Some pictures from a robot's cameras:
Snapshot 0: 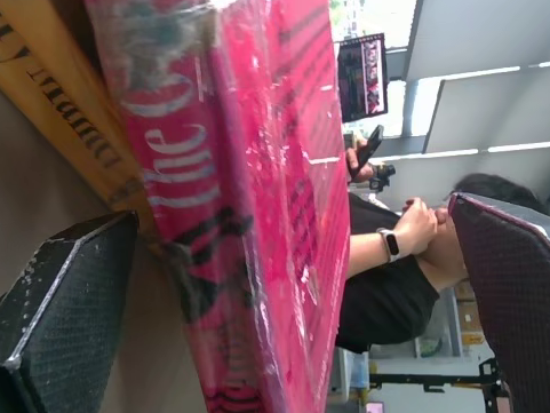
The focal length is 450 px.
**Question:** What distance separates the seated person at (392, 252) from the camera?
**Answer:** 983 mm

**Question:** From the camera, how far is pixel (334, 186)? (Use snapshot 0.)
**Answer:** 197 mm

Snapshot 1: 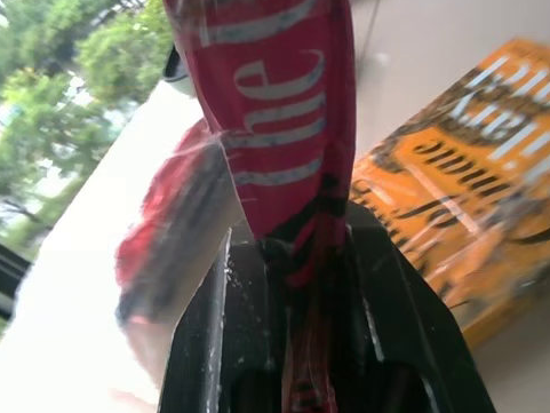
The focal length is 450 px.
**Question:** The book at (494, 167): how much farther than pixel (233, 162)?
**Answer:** 179 mm

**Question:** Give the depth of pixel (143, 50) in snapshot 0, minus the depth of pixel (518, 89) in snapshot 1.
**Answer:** -194 mm

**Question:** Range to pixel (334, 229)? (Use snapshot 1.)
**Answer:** 66 mm

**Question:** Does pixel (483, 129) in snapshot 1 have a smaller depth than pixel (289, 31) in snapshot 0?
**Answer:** no

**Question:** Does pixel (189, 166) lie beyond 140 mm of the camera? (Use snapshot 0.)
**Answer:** no

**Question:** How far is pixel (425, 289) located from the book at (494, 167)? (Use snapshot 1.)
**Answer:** 200 mm

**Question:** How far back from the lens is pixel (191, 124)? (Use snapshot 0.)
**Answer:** 80 mm

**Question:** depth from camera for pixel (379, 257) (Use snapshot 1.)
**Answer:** 67 mm

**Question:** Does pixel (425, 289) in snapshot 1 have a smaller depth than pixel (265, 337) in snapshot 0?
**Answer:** yes

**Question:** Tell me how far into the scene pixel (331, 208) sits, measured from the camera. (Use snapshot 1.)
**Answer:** 64 mm

